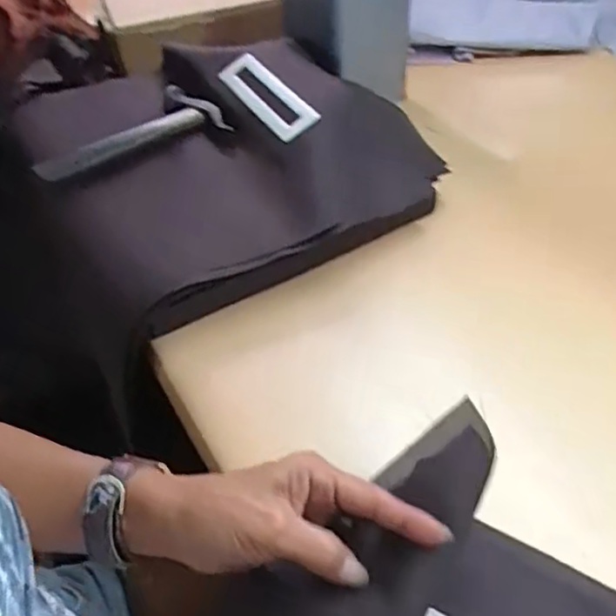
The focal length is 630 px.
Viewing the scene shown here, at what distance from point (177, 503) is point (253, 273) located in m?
0.238

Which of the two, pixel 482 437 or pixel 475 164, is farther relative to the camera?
pixel 475 164

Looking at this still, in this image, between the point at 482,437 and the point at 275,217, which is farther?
the point at 275,217

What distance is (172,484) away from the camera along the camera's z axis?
315 millimetres

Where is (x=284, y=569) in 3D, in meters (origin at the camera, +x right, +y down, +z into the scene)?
(-0.012, 0.133, 0.318)

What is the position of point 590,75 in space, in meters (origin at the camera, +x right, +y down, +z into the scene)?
(0.374, -0.309, 0.831)

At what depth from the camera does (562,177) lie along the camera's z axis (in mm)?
679

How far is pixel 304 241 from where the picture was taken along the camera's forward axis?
20.40 inches

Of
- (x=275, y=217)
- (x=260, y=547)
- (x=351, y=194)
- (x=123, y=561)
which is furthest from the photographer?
(x=351, y=194)

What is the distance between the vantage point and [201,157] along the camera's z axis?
63.4cm

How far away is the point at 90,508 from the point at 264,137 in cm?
40.6

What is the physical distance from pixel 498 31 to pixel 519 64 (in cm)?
37.4

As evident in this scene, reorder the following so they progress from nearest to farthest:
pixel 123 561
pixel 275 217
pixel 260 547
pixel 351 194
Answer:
pixel 260 547 → pixel 123 561 → pixel 275 217 → pixel 351 194

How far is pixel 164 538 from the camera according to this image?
31.7cm

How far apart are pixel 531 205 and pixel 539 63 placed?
0.258m

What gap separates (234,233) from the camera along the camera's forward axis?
1.880ft

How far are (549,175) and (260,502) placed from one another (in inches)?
21.03

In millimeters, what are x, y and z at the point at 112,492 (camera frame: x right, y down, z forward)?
(-100, 94, 320)

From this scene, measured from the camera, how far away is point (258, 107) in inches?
24.66

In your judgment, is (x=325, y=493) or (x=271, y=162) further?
(x=271, y=162)

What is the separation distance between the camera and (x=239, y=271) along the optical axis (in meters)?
0.492

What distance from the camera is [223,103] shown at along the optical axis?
65.7cm

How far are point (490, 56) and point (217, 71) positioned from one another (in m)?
0.397
